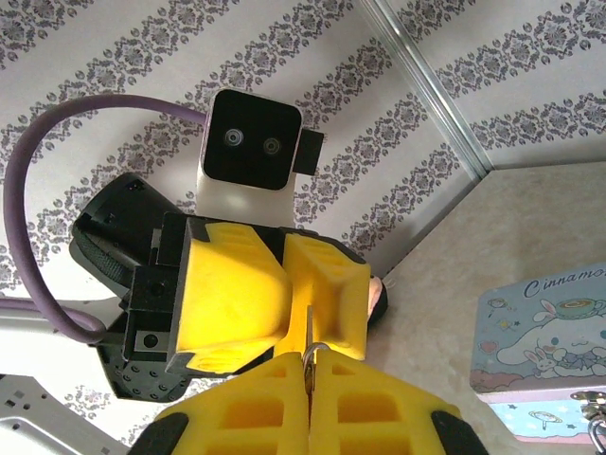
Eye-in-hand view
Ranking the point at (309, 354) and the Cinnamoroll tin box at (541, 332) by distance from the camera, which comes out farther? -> The Cinnamoroll tin box.
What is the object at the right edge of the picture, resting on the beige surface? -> It is a pastel tin box with a cartoon character on its lid.
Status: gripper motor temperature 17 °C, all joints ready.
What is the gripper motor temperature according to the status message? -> 17 °C
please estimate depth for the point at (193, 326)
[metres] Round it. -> 0.11m.
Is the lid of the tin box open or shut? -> Shut
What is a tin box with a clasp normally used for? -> Storing small items
